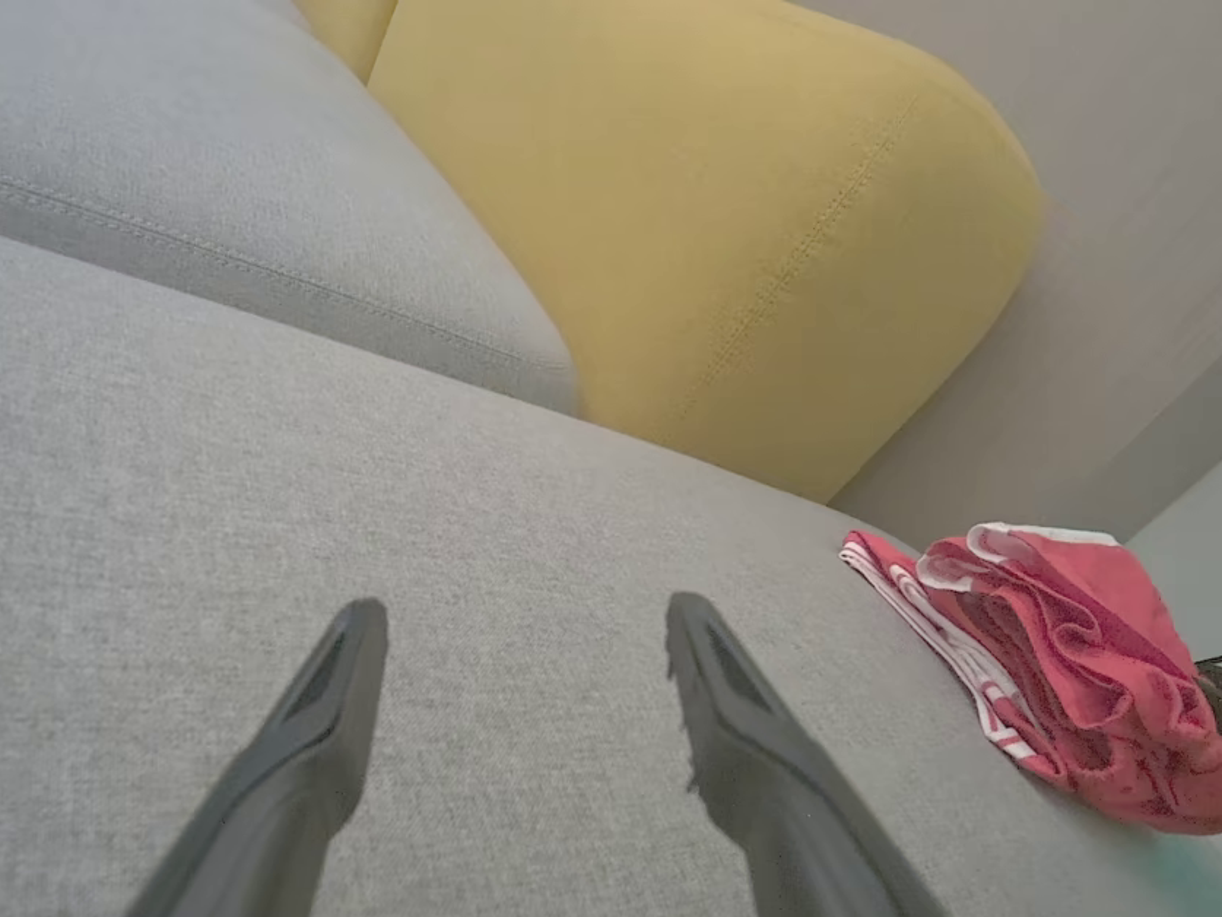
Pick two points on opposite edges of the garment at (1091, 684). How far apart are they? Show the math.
Real size ≈ 18.2 cm
Opposite edges: (969, 533), (1211, 833)
Size in the image = √((1211 - 969)² + (833 - 533)²) = 385 px
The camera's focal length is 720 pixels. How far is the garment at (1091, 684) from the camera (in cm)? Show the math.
Depth = focal length · real size / size in the image = 720 · 18.2 / 385 = 34.0 cm
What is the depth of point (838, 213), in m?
0.537
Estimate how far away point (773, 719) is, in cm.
7.9
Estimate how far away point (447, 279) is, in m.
0.553
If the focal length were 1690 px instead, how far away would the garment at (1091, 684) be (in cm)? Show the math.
Depth = focal length · real size / size in the image = 1690 · 18.2 / 385 = 79.9 cm
